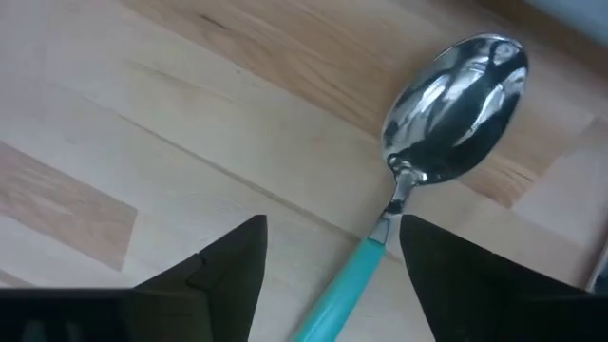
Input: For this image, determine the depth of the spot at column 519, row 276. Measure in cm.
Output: about 6.3 cm
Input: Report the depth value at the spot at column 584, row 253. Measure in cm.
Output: about 12.7 cm
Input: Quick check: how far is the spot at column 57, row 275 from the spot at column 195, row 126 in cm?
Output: about 14.0 cm
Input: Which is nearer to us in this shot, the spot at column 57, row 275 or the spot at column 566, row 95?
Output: the spot at column 566, row 95
